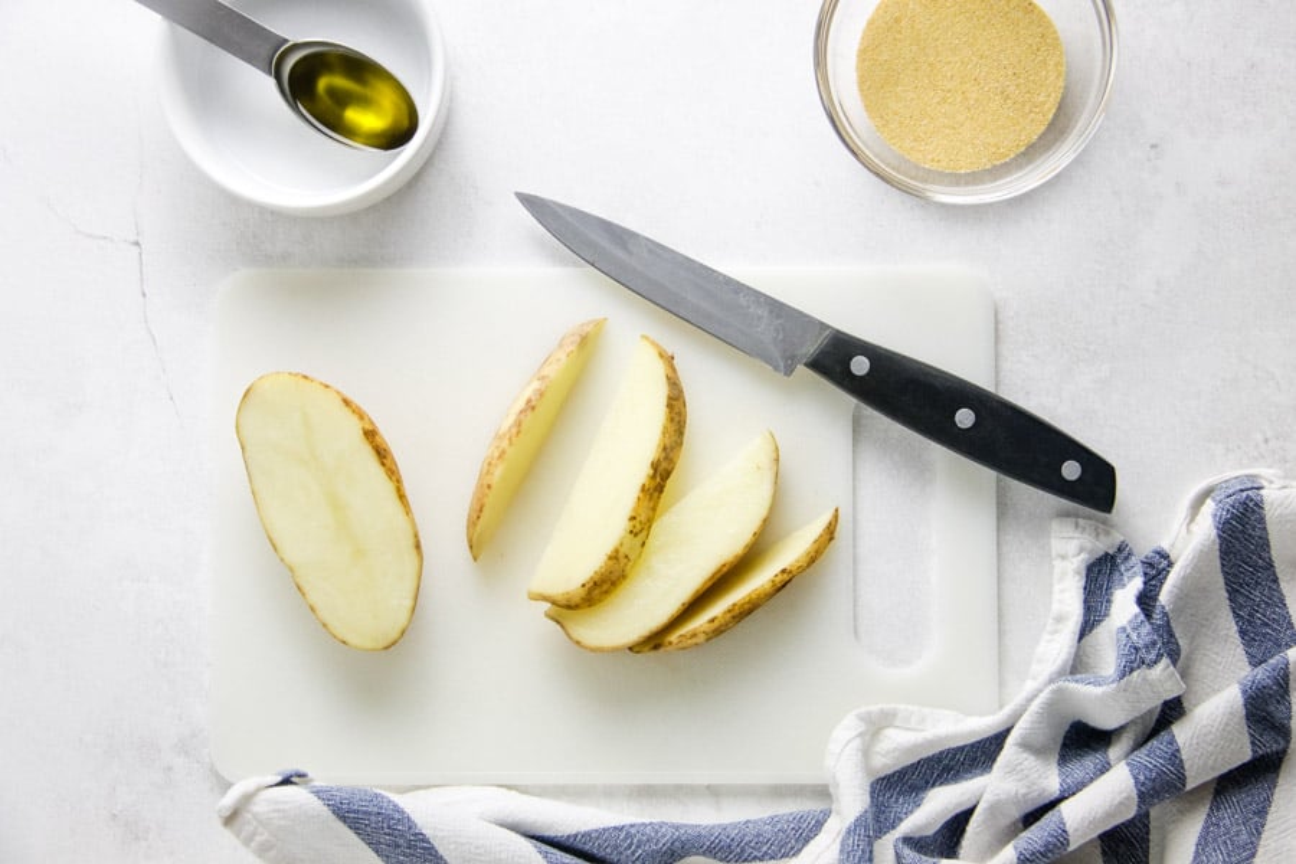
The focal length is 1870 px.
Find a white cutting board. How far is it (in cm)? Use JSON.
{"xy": [481, 608], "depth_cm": 62.4}
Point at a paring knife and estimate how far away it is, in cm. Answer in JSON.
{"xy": [837, 357], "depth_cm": 60.7}
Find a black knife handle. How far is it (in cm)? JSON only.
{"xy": [966, 421], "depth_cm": 60.6}
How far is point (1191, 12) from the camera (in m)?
0.628
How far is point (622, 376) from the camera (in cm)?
62.7
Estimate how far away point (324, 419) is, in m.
0.601
